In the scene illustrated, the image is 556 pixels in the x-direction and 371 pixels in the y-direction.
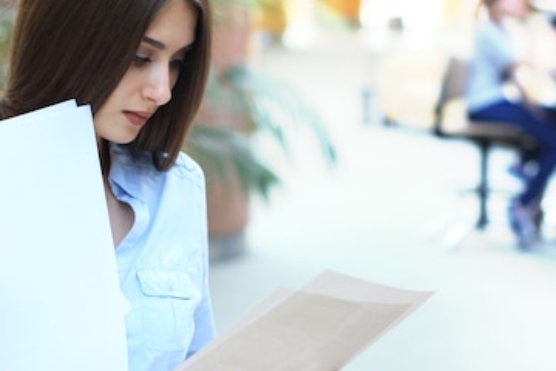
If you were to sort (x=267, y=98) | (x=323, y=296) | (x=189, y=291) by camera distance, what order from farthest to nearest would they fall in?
(x=267, y=98), (x=189, y=291), (x=323, y=296)

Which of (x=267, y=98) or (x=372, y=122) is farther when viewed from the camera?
(x=372, y=122)

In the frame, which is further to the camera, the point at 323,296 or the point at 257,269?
the point at 257,269

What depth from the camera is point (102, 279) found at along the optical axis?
1.62m

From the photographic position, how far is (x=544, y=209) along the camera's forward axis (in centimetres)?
821

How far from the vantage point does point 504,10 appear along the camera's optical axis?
7.81 m

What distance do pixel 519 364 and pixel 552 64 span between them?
12.6ft

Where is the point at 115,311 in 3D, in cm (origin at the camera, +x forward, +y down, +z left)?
(163, 14, 18)

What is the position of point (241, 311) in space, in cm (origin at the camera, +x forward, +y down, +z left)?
(594, 52, 15)

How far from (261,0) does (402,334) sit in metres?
1.43

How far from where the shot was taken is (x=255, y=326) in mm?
1510

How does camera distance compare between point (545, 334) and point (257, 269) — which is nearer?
point (545, 334)

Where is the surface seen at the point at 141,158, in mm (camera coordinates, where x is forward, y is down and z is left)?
(1842, -34, 175)

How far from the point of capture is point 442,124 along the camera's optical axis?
7.70 metres

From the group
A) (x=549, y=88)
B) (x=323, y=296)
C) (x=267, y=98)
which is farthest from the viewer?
(x=549, y=88)

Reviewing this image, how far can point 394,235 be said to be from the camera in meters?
7.66

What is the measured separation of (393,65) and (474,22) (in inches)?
50.8

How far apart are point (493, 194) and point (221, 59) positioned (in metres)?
2.68

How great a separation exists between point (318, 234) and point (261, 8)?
2.53m

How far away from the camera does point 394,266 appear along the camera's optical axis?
6.88 meters

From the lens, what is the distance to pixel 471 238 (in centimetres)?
765

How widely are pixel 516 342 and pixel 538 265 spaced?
4.93 feet

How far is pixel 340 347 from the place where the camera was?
5.23 feet
